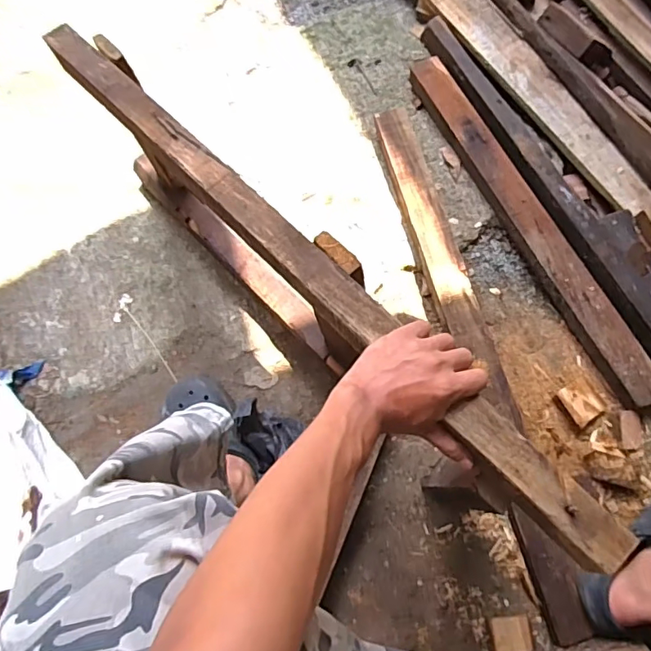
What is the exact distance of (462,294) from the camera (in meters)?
0.835

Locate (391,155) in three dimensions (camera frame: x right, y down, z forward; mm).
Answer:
(121, -309, 917)

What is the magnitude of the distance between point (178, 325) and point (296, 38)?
66.9 centimetres

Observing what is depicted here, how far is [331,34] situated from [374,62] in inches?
4.77

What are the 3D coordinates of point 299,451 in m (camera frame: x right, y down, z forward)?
(-0.017, 0.088, 0.362)

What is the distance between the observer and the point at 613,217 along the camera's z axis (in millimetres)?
852

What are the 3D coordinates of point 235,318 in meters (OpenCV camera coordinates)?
(-0.153, -0.013, 0.894)

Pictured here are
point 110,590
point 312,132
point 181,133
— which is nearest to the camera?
point 110,590

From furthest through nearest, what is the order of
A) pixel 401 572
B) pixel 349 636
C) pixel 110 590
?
pixel 401 572, pixel 349 636, pixel 110 590

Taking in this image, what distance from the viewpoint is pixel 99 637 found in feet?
0.907

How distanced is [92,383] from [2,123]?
23.31 inches

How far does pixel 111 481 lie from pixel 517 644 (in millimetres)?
641

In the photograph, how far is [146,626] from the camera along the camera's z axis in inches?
11.03

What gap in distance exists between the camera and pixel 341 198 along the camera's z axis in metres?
0.944

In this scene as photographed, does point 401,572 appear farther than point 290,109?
No

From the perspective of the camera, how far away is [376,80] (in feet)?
3.366

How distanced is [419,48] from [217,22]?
1.481 feet

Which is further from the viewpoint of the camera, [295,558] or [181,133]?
[181,133]

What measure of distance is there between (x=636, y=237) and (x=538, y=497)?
0.624 m

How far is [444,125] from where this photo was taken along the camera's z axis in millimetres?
953

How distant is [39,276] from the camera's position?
3.105ft

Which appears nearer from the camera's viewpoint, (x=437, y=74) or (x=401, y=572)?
(x=401, y=572)

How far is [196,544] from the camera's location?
1.032 ft
